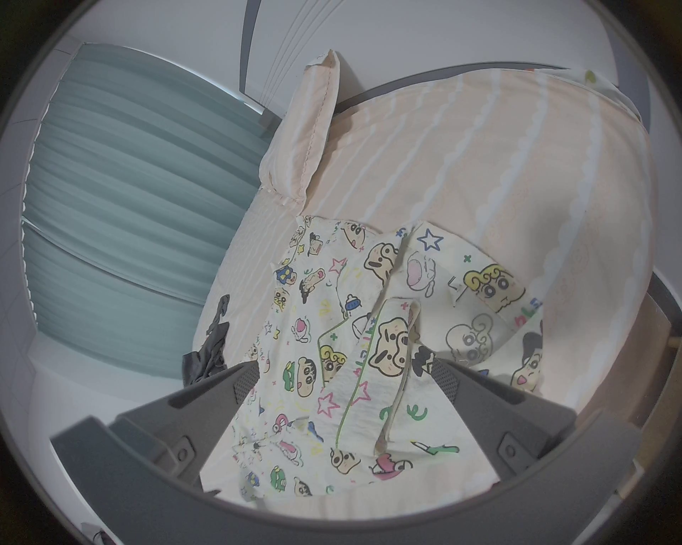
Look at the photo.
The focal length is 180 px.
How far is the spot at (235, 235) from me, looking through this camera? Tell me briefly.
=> 43.4 in or so.
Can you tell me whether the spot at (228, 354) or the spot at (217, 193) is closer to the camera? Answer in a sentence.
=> The spot at (228, 354) is closer.
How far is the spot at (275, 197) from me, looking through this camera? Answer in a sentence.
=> That's 25.0 in.
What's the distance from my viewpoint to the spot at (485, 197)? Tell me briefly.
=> 5.9 in.
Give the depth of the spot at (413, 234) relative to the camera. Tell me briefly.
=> Estimated at 7.3 in.
